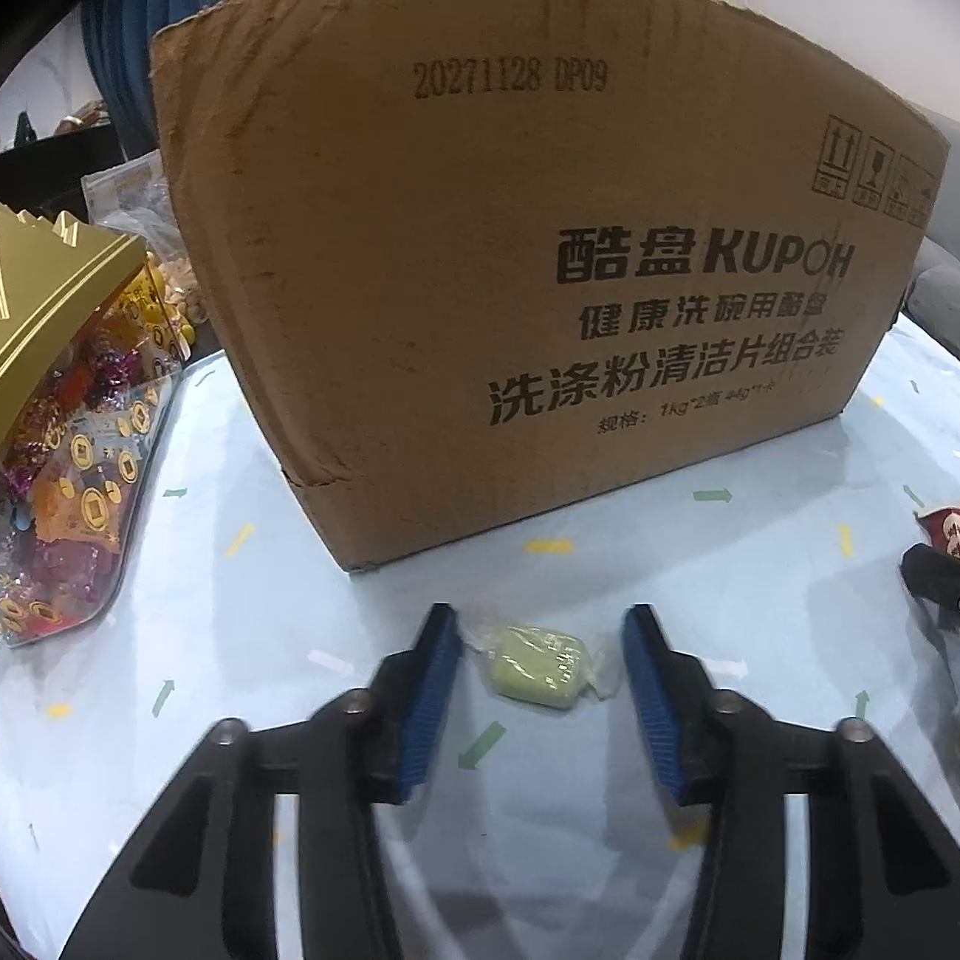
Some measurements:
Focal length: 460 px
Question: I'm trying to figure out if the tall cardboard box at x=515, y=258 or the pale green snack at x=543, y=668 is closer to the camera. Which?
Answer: The tall cardboard box.

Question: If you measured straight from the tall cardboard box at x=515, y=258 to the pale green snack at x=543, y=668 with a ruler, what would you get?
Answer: 0.09 m.

